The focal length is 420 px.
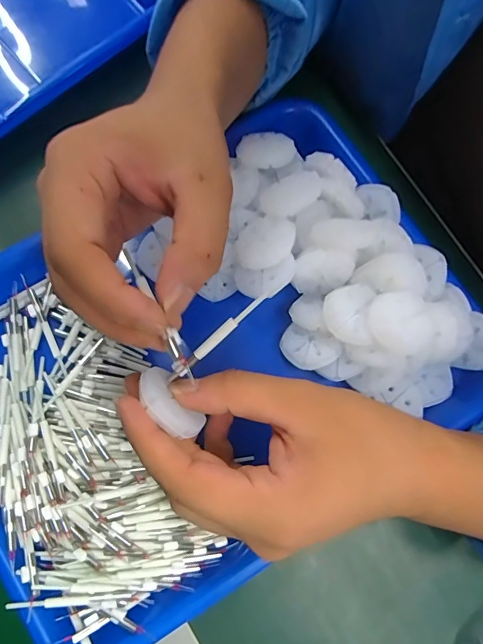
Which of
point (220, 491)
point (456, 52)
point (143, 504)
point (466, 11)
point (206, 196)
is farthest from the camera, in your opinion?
point (456, 52)

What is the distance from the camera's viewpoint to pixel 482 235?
327 mm

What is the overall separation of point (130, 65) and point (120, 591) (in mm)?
368

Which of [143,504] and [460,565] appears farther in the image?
[460,565]

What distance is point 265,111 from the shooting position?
0.321 m

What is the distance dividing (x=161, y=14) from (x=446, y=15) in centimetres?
15.7

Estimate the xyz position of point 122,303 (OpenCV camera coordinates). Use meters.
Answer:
(-0.050, -0.006, 0.167)

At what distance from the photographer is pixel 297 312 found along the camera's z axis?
0.924 ft

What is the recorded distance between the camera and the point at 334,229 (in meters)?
0.285

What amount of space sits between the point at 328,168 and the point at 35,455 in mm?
254

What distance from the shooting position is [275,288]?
10.49 inches

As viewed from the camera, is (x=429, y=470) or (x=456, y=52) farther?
(x=456, y=52)

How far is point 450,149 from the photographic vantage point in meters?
0.312

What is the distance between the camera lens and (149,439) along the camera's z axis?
17.1cm

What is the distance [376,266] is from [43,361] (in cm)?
22.0

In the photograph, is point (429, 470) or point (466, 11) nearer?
point (429, 470)

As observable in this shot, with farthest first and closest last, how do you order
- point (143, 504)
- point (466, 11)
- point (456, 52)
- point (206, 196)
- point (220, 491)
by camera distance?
point (456, 52) > point (466, 11) > point (143, 504) > point (206, 196) > point (220, 491)

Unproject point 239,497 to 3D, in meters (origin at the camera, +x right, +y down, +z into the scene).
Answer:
(-0.002, 0.070, 0.157)

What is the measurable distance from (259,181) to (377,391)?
158 millimetres

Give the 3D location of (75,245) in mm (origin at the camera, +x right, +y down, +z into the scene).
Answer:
(-66, -28, 161)

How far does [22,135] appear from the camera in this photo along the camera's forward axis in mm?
317

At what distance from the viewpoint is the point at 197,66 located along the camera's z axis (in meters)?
0.240

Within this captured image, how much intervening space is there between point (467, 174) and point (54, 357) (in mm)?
293
